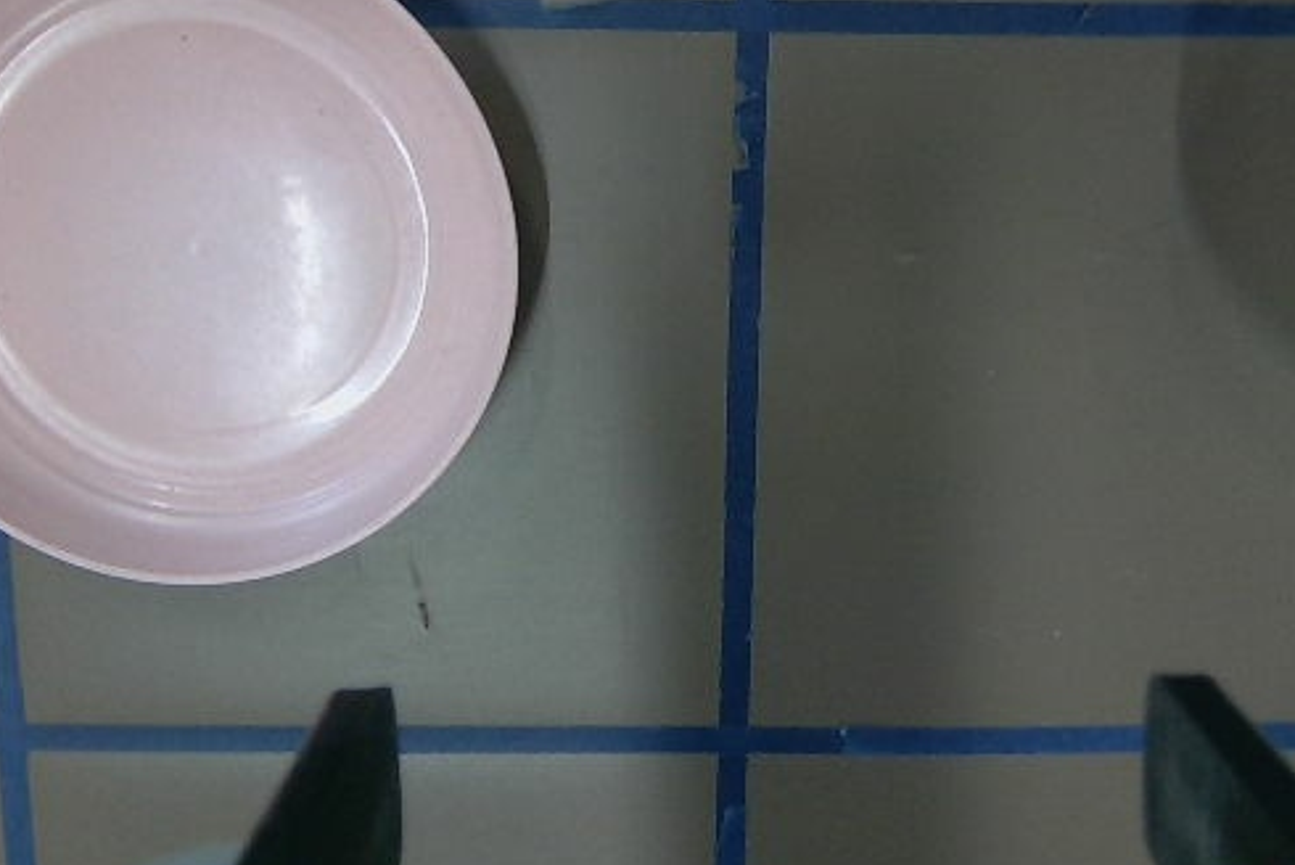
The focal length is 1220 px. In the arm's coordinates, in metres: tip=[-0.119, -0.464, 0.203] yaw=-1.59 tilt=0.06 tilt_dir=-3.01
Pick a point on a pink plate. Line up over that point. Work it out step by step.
Pink plate: pixel (170, 218)
Spot straight below the gripper: (703, 343)
Gap right in the image ~ -0.158 m
Gap up in the image ~ 0.040 m
Image right, in the arm's axes = (cos(yaw), sin(yaw)) = (cos(-1.59), sin(-1.59)) = (-0.019, -1.000)
Image up, in the arm's axes = (-sin(yaw), cos(yaw)) = (1.000, -0.019)
Move = gap right * image right + gap up * image up = -0.158 * (-0.019, -1.000) + 0.040 * (1.000, -0.019) = (0.043, 0.157) m
Target = tip + move = (-0.119, -0.464) + (0.043, 0.157) = (-0.076, -0.307) m
Length of the move = sqrt(0.043**2 + 0.157**2) = 0.163 m
Lined up already (within 0.02 m)? 0.163 >= 0.02, so no
